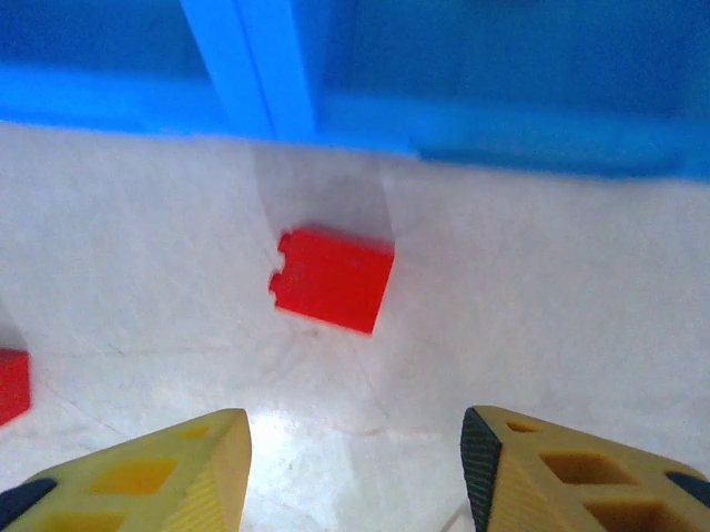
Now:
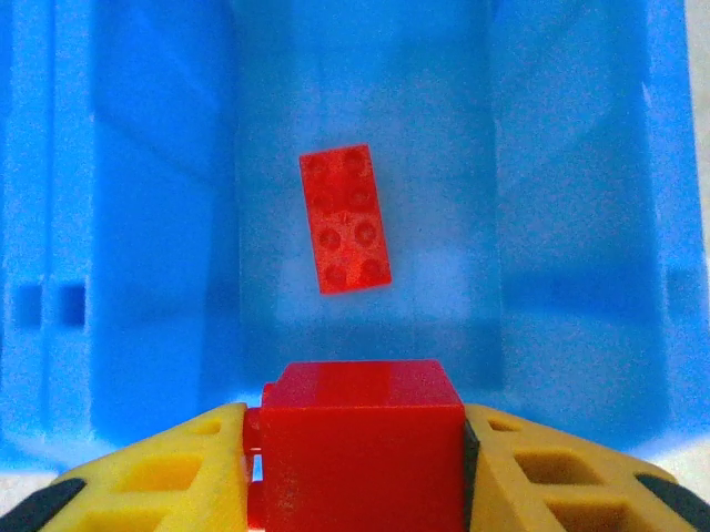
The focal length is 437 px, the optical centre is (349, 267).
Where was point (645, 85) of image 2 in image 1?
out of view
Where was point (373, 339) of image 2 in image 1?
[517, 49]
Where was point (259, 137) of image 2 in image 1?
out of view
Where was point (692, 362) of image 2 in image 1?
out of view
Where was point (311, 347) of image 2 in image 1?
[437, 52]
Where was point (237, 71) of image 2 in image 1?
out of view
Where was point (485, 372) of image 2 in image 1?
[650, 106]
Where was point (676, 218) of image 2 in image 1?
out of view
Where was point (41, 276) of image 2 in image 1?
out of view
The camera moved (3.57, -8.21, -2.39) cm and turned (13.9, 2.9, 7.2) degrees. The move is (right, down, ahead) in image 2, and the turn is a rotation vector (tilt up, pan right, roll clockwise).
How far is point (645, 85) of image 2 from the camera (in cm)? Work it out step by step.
In image 1: out of view, so can't triangulate
Estimated depth ≈ 10.2 cm
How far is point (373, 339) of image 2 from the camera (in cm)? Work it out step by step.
In image 1: (517, 49)
Lens distortion: small
Without the rotation = (517, 49) rotated by (-13.9, -2.9, -7.2) degrees = (459, 156)
Disparity in y = 156 − 339 = -183 px
Pixels from centre = 156 − 267 = -111 px
Depth = (focal length × move down − pixels from centre × move ahead) / disparity = (437 × (-8.21) − (-111) × (-2.39)) / (-183) = (-3587.77 − 265.29) / (-183) = -3853.06 / (-183) = 21.1 cm
